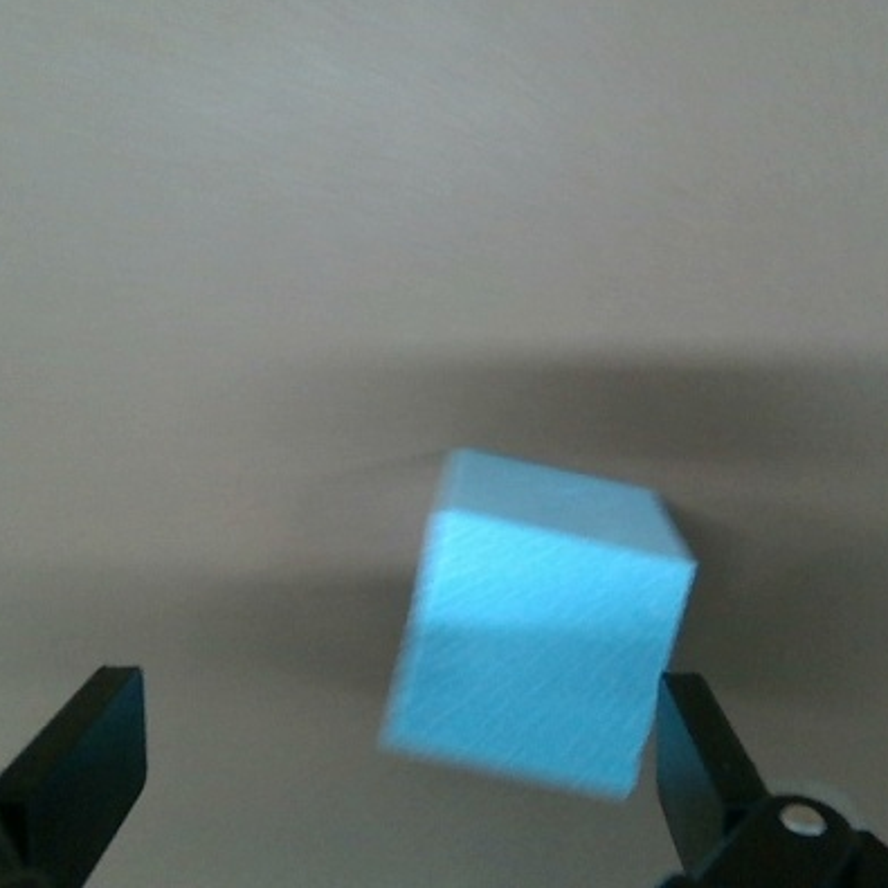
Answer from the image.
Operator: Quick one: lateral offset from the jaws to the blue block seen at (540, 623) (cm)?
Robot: right: 2.8
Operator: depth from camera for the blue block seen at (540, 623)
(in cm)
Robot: 18.5
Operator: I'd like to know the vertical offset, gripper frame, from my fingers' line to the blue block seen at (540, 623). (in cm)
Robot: up: 0.4
